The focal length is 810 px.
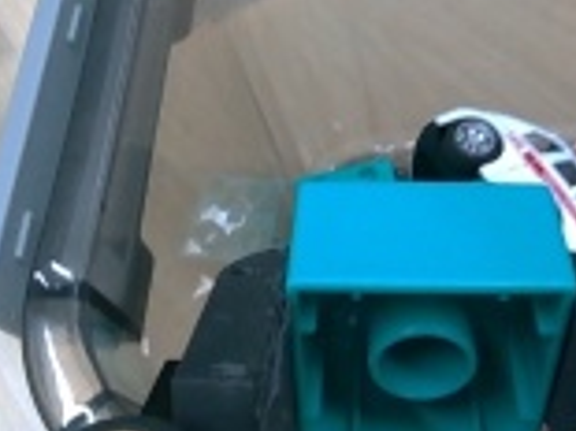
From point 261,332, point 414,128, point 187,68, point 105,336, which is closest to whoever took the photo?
point 261,332

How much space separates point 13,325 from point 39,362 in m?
0.029

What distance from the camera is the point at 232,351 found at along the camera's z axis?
0.077m

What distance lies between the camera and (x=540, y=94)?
28.6cm

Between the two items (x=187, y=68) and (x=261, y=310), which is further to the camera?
(x=187, y=68)

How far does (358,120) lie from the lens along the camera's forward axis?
294mm

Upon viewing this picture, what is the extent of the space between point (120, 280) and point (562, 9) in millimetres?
223

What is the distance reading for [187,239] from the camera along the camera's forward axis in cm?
18.3

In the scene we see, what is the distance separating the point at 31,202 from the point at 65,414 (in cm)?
5.2

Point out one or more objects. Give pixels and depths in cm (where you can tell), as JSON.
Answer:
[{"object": "teal block", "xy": [421, 317]}, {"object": "toy car", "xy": [507, 154], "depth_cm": 22.4}, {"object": "clear bin", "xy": [124, 76]}]

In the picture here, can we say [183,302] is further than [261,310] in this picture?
Yes

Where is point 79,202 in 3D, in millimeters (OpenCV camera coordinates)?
(-36, -2, 143)

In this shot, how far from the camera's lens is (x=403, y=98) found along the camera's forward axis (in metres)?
0.295

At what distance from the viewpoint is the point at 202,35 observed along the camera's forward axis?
0.658 feet

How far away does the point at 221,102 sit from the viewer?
21.3 cm

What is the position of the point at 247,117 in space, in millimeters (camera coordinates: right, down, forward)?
(-11, -28, 234)

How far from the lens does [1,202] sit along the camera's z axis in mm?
156

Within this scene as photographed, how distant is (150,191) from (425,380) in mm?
88
